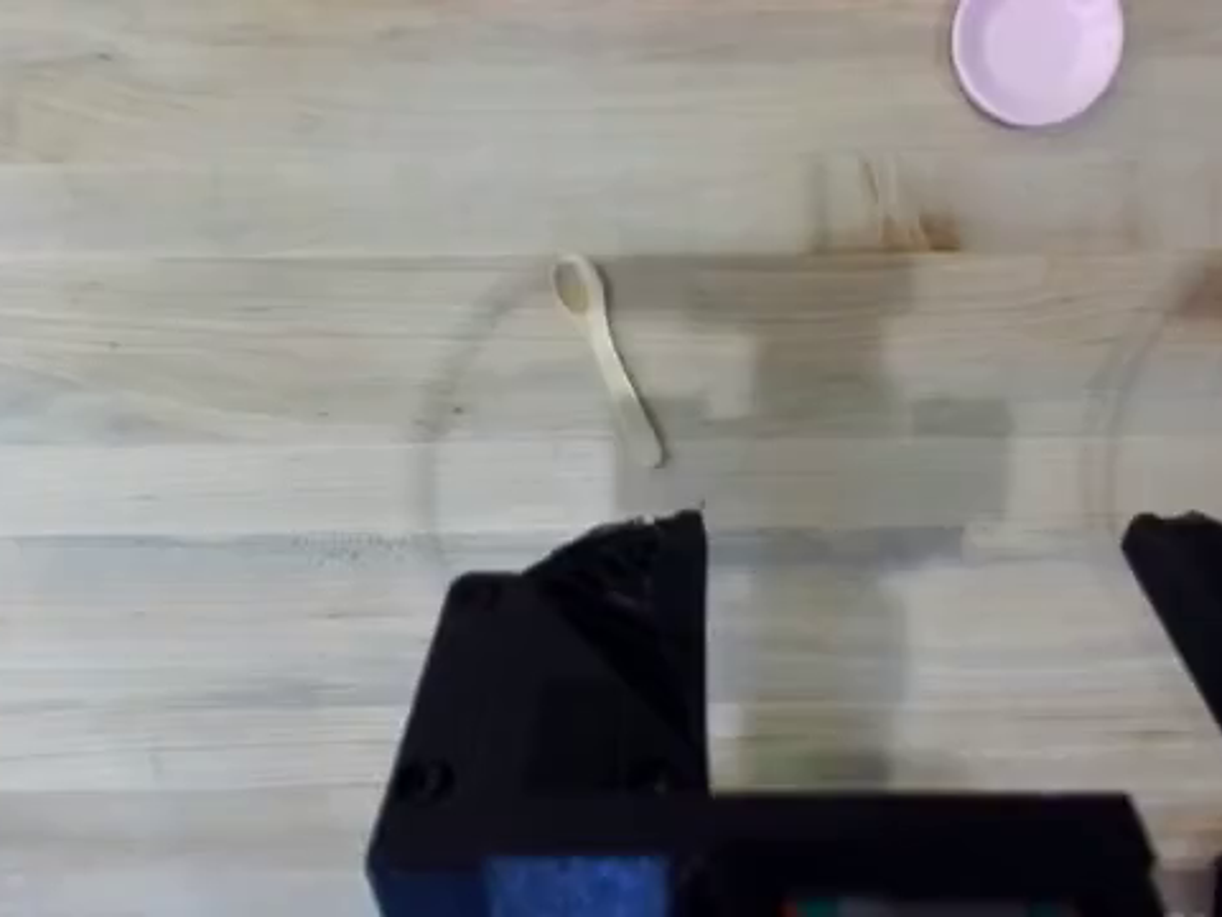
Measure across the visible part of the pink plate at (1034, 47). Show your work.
Actual size ≈ 7.8 cm
Opposite edges: (953, 63), (1118, 63)
Size in pixels = 1118 − 953 = 165 px
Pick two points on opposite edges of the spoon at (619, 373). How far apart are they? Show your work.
Actual size ≈ 11.2 cm
Opposite edges: (564, 255), (661, 463)
Size in pixels = √((661 − 564)² + (463 − 255)²) = 230 px
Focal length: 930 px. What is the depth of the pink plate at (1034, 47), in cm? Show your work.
Distance from the camera = focal length × actual size / size in pixels = 930 × 7.8 / 165 = 44.0 cm
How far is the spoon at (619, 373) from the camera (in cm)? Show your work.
Distance from the camera = focal length × actual size / size in pixels = 930 × 11.2 / 230 = 45.3 cm
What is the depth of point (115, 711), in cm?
47.9
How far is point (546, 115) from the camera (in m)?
0.44
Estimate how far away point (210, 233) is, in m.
0.45
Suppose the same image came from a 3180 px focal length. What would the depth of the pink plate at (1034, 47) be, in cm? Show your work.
Distance from the camera = focal length × actual size / size in pixels = 3180 × 7.8 / 165 = 150.3 cm
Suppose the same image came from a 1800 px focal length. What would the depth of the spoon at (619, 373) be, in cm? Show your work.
Distance from the camera = focal length × actual size / size in pixels = 1800 × 11.2 / 230 = 87.7 cm
